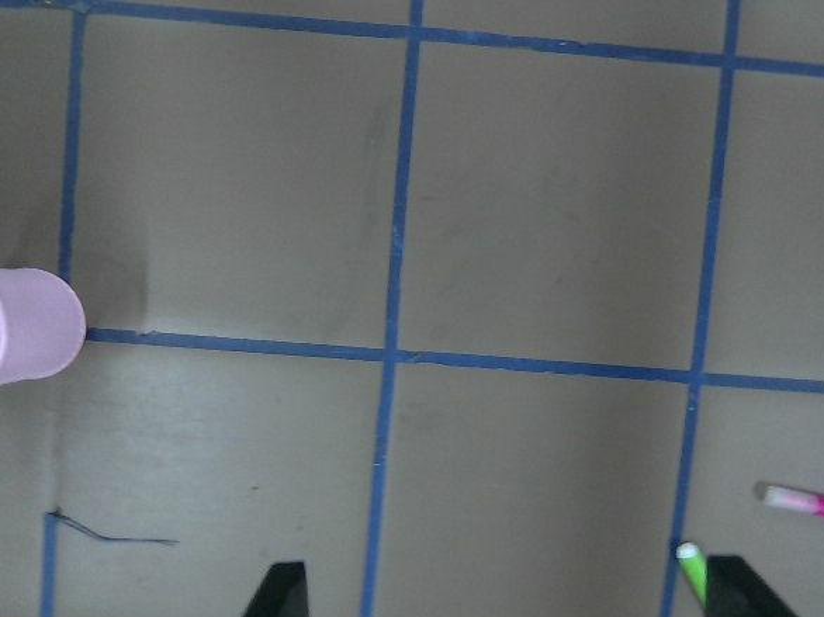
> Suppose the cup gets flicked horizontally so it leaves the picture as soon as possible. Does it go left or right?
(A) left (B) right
A
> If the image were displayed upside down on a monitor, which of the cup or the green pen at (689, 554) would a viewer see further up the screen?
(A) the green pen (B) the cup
A
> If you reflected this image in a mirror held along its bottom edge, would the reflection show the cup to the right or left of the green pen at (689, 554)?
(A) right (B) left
B
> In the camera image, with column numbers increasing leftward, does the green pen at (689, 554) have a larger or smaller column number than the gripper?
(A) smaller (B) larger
A
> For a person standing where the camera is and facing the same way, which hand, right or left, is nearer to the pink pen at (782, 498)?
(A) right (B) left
A
